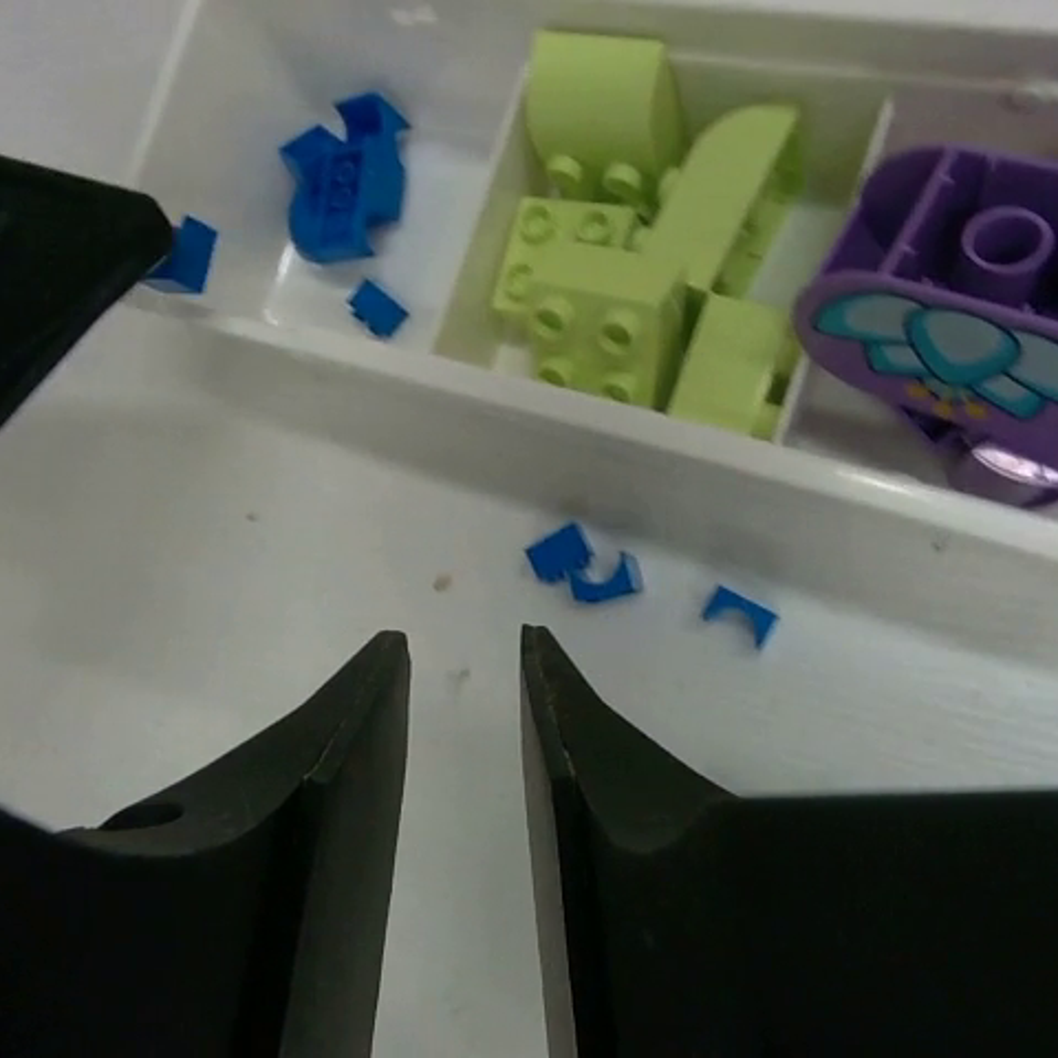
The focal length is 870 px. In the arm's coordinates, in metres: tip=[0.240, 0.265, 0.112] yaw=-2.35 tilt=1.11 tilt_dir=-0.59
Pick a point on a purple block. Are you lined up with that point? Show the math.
Purple block: pixel (1001, 296)
Spot straight below the gripper: (599, 670)
Error right in the image ≈ 0.090 m
Error up in the image ≈ 0.057 m
Image right, in the arm's axes = (cos(yaw), sin(yaw)) = (cos(-2.35), sin(-2.35)) = (-0.703, -0.711)
Image up, in the arm's axes = (-sin(yaw), cos(yaw)) = (0.711, -0.703)
Move = error right × image right + error up × image up = 0.090 × (-0.703, -0.711) + 0.057 × (0.711, -0.703) = (-0.023, -0.104) m
Goal = tip + move = (0.240, 0.265) + (-0.023, -0.104) = (0.217, 0.161) m
Length of the move = √((-0.023)² + (-0.104)²) = 0.107 m
Lined up (within 0.02 m)? 0.107 ≥ 0.02, so no
